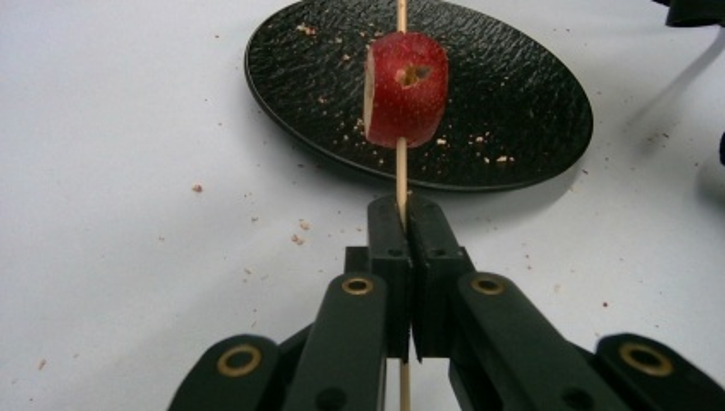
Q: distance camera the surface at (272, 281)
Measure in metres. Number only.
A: 0.146
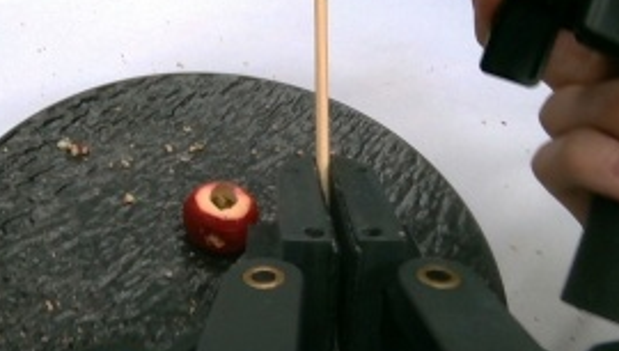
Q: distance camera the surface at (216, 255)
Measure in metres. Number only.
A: 0.193
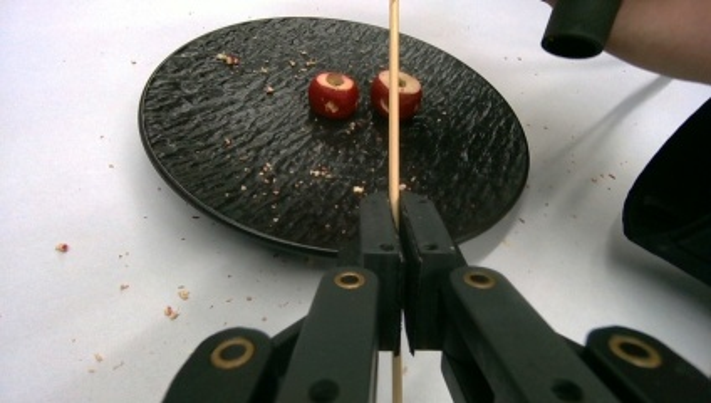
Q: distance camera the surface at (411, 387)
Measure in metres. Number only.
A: 0.128
